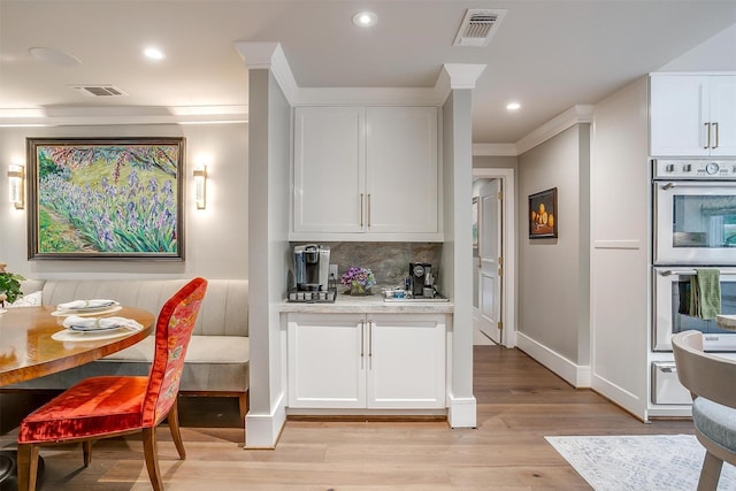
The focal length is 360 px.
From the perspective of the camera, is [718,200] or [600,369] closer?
[718,200]

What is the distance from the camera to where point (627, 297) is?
109 inches

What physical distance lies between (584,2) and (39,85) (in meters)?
3.77

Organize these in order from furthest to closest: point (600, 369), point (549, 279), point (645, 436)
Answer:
point (549, 279) > point (600, 369) > point (645, 436)

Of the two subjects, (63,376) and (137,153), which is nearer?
(63,376)

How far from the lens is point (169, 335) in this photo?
5.68ft

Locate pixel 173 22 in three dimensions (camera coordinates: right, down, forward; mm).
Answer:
(-1061, -1215, 1980)

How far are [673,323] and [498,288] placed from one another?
2079mm

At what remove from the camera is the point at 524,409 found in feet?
9.15

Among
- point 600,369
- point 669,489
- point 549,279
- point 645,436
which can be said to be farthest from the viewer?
point 549,279

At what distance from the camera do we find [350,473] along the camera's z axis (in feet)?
6.69

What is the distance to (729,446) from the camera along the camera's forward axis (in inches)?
51.3

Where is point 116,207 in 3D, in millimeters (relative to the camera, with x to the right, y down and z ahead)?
(-2321, -351, 3359)

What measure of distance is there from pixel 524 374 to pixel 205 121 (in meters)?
3.87

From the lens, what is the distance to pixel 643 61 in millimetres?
2408

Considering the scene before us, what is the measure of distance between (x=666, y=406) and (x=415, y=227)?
2179 millimetres

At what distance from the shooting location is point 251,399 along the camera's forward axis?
2.31m

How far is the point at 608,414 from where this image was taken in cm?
272

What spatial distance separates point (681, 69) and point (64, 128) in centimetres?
509

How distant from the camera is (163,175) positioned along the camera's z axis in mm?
3346

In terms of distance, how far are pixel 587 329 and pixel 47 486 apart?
3908mm

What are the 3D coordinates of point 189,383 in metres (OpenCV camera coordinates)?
(-1.24, 0.95, 2.52)

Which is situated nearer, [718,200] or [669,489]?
[669,489]
